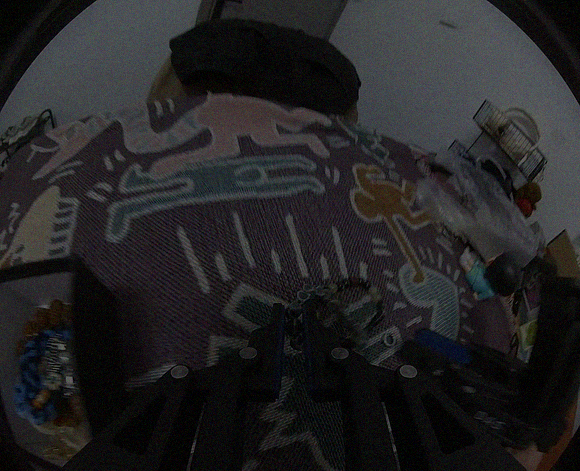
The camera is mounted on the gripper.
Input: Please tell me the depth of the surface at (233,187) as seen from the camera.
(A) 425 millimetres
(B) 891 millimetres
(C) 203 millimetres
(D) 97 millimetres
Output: (C)
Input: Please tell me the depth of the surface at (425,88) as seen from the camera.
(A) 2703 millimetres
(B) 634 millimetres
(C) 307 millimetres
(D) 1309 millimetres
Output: (B)
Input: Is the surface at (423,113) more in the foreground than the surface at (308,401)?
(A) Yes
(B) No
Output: (B)
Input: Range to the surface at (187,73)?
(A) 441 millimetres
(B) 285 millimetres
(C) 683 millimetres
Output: (B)
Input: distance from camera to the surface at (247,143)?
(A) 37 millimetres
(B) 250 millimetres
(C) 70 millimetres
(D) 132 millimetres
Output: (B)
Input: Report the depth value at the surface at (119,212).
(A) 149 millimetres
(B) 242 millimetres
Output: (A)
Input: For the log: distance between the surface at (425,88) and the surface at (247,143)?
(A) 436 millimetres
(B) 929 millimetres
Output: (B)
